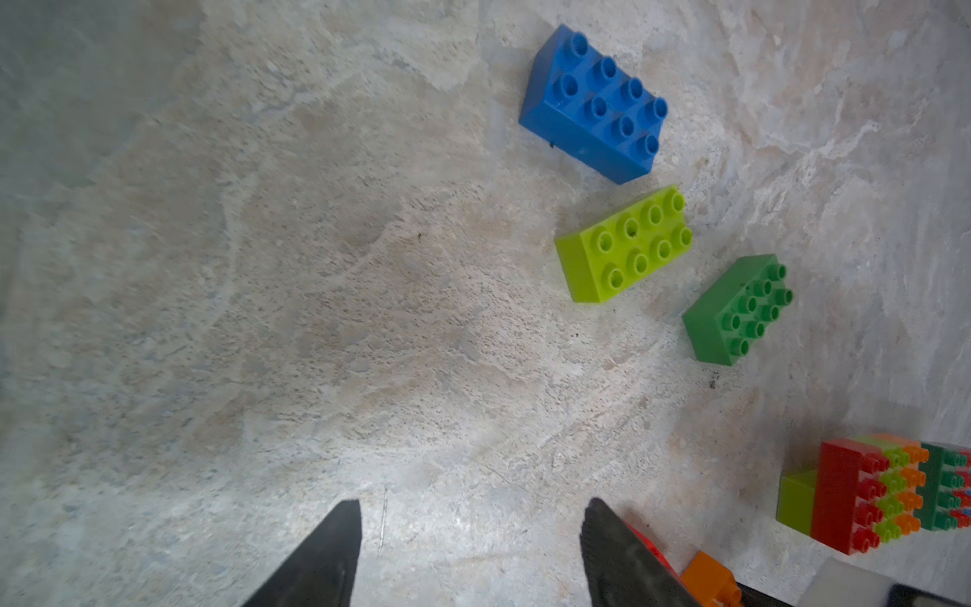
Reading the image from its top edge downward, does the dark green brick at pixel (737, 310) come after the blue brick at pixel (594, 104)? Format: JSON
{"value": "yes"}

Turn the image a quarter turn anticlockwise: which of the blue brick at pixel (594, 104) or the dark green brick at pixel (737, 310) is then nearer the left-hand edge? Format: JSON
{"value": "the blue brick"}

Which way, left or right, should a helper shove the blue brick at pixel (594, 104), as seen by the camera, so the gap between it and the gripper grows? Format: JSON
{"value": "right"}

